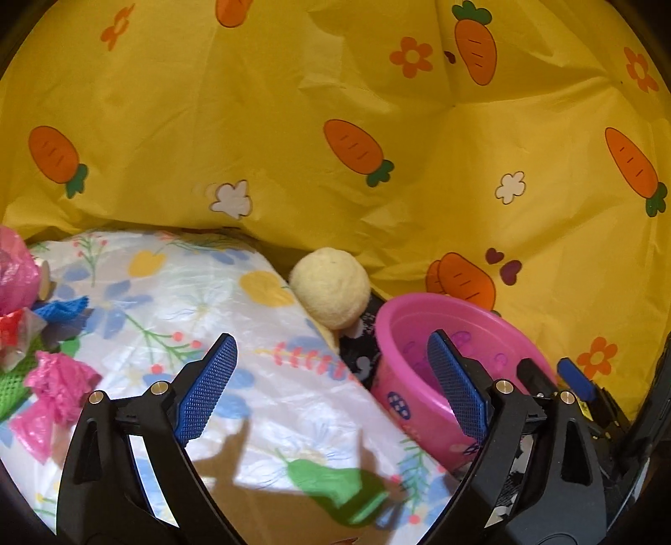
### Check: the pink basin seen at 419,336 nearer than 300 millimetres to camera?
[A] Yes
[B] No
[B] No

### Check: the surface at 296,214 nearer than 360 millimetres to camera?
[A] Yes
[B] No
[B] No

### Check: the surface at 250,195 nearer than 160 millimetres to camera?
[A] Yes
[B] No
[B] No

### Check: the surface at 177,220 nearer than 600 millimetres to camera?
[A] Yes
[B] No
[A] Yes

### Check: the surface at 360,49 nearer than 600 millimetres to camera?
[A] No
[B] Yes
[B] Yes

### Check: the surface at 396,149 nearer than 1000 millimetres to camera?
[A] Yes
[B] No
[A] Yes

### What's the distance to the surface at 326,87 from the camera position?
[A] 370 millimetres
[B] 200 millimetres
[A] 370 millimetres

